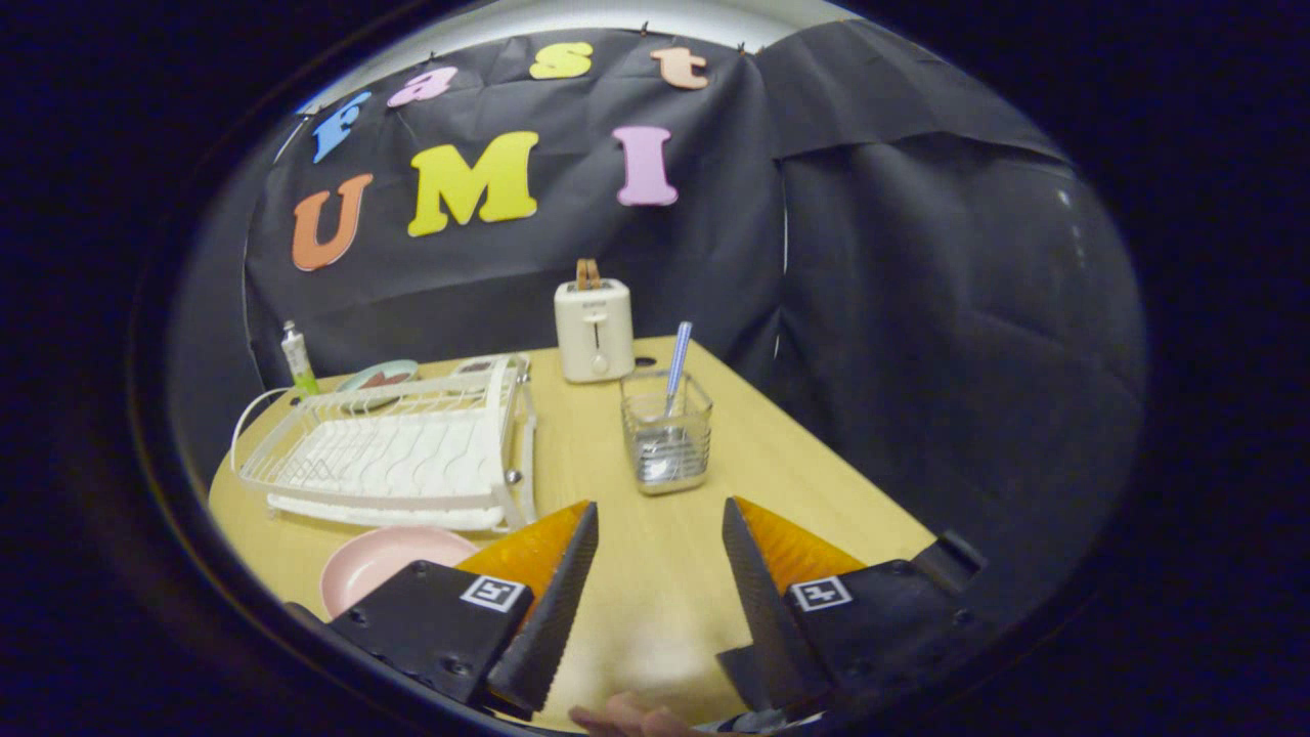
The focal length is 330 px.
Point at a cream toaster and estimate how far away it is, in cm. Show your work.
Pixel: (595, 329)
Endpoints: (557, 334), (631, 327)
Size in pixels = sqrt((631 - 557)**2 + (334 - 327)**2) = 74 px
Actual size ~ 11.6 cm
Depth = focal length * actual size / size in pixels = 330 * 11.6 / 74 = 51.7 cm
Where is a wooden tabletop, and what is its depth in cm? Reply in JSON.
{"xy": [655, 594], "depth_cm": 19.2}
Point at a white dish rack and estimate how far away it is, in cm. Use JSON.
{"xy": [395, 456], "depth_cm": 30.5}
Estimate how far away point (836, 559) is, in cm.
8.2
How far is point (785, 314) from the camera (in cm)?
94.4
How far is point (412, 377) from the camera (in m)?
0.57
